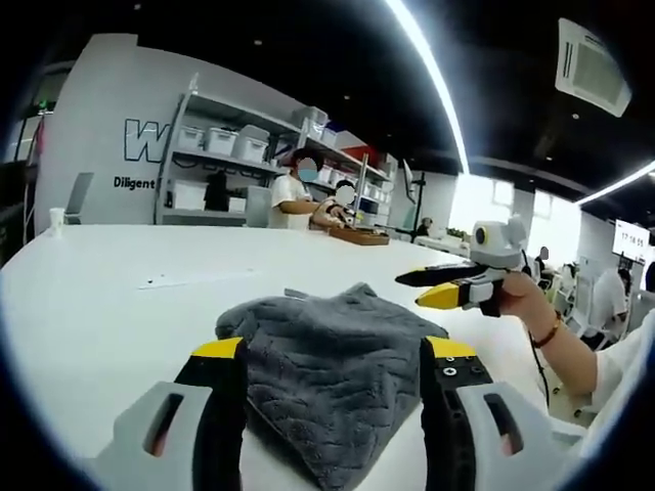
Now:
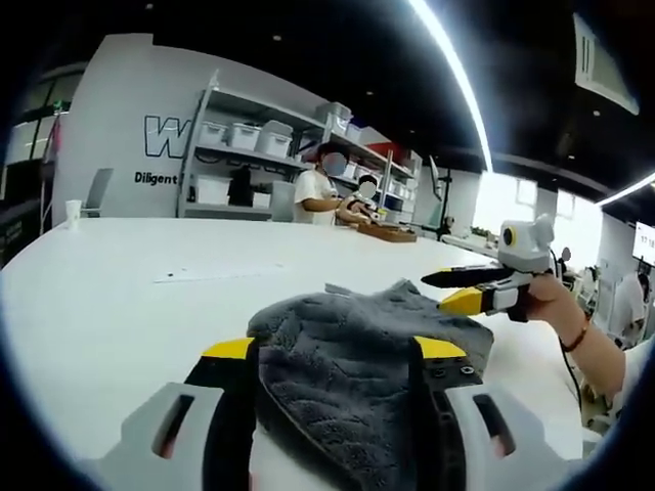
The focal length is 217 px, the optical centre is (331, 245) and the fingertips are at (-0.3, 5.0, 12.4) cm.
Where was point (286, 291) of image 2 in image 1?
[250, 294]
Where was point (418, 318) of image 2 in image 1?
[370, 318]
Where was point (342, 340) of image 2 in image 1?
[293, 336]
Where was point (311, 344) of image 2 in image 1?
[266, 339]
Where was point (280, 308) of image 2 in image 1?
[242, 309]
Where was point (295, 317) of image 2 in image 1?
[253, 317]
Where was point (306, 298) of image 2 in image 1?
[264, 301]
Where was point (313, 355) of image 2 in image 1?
[267, 348]
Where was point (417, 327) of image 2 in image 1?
[365, 327]
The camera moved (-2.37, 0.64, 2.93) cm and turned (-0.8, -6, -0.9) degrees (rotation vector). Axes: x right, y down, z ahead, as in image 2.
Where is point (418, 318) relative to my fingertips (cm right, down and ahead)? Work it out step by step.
Match in image 1: (370, 318)
Lens distortion: too large to triangulate
Estimated depth: about 19.9 cm
Right of the camera: about 8.8 cm
Down from the camera: about 7.4 cm
From the fingertips = (right, down, depth) - fingertips = (8.8, 7.4, 19.9) - (-0.3, 5.0, 12.4) = (9.1, 2.4, 7.5) cm
Between the fingers? no
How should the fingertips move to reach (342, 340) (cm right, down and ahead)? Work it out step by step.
Match in image 1: (293, 336)
Lens distortion: too large to triangulate
Estimated depth: about 14.9 cm
Right of the camera: about 0.8 cm
Down from the camera: about 7.0 cm
From the fingertips = (right, down, depth) - fingertips = (0.8, 7.0, 14.9) - (-0.3, 5.0, 12.4) = (1.1, 2.0, 2.5) cm
Between the fingers? no
